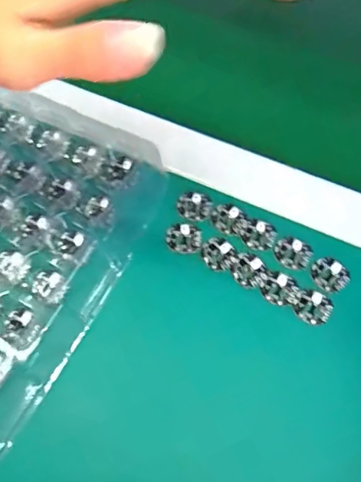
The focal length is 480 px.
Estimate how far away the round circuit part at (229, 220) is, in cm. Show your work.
Opposite edges: (212, 210), (236, 224)
Physical size ≈ 1.9 cm
Apparent size = √((236 − 212)² + (224 − 210)²) = 28 px
Distance = focal length × physical size ÷ apparent size = 480 × 1.9 ÷ 28 = 32.6 cm
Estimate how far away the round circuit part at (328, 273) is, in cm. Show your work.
Opposite edges: (310, 275), (349, 275)
Physical size ≈ 2.6 cm
Apparent size = 349 − 310 = 39 px
Distance = focal length × physical size ÷ apparent size = 480 × 2.6 ÷ 39 = 32.0 cm
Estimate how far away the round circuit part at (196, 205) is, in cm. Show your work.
Opposite edges: (176, 206), (212, 206)
Physical size ≈ 2.6 cm
Apparent size = 212 − 176 = 36 px
Distance = focal length × physical size ÷ apparent size = 480 × 2.6 ÷ 36 = 34.7 cm
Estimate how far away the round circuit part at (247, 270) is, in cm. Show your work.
Opposite edges: (231, 271), (267, 271)
Physical size ≈ 2.4 cm
Apparent size = 267 − 231 = 36 px
Distance = focal length × physical size ÷ apparent size = 480 × 2.4 ÷ 36 = 32.0 cm
